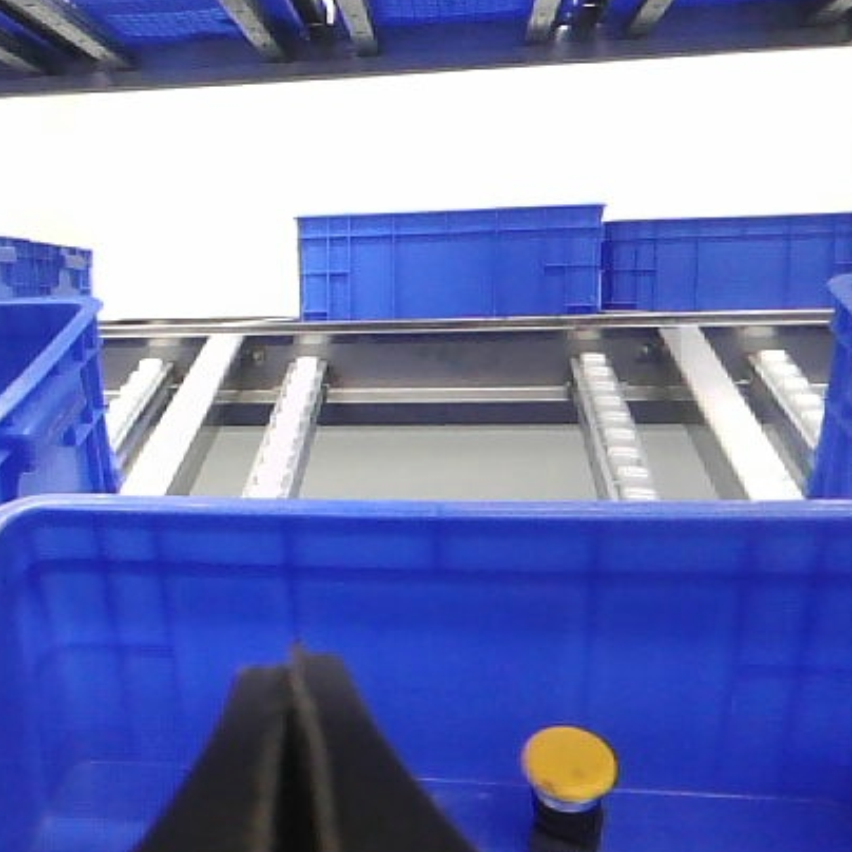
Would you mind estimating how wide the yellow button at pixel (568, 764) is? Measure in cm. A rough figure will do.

4 cm

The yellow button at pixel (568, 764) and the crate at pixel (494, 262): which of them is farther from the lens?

the crate

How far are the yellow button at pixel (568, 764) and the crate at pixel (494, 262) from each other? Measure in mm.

987 mm

